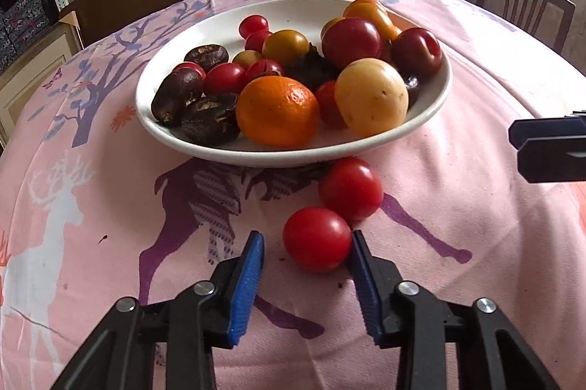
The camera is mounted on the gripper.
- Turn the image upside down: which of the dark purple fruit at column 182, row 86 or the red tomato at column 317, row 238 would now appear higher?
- the red tomato
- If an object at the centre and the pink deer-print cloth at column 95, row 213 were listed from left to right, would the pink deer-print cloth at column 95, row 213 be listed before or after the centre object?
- before
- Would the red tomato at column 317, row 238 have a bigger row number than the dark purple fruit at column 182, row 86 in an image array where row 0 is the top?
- yes
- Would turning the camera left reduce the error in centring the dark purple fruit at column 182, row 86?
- yes
